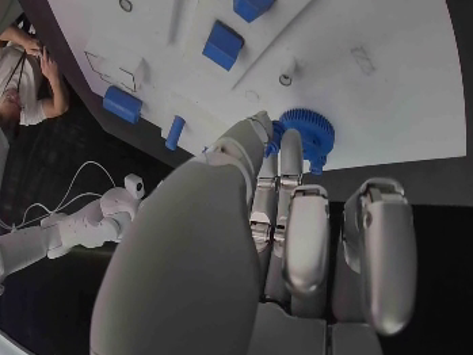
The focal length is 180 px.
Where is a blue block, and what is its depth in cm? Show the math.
Pixel: (224, 44)
Edge pixels: (214, 60), (232, 30)
Span in pixels = sqrt((232 - 214)**2 + (60 - 30)**2) = 35 px
True span ~ 2.1 cm
Distance from the camera = focal length * true span / span in pixels = 180 * 2.1 / 35 = 10.8 cm
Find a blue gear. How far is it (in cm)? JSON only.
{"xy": [319, 137], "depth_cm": 15.5}
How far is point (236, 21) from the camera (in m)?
0.10
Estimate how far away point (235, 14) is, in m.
0.09
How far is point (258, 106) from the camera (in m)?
0.18
